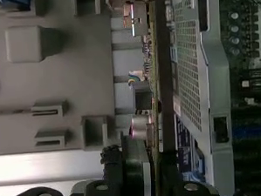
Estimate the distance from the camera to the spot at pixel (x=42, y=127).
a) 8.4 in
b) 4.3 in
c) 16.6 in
c)
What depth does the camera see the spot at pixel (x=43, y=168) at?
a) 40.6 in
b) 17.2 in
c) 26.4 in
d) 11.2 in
b)
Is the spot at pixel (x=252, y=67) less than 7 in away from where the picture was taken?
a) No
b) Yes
a)
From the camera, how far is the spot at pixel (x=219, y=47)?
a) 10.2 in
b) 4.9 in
a)
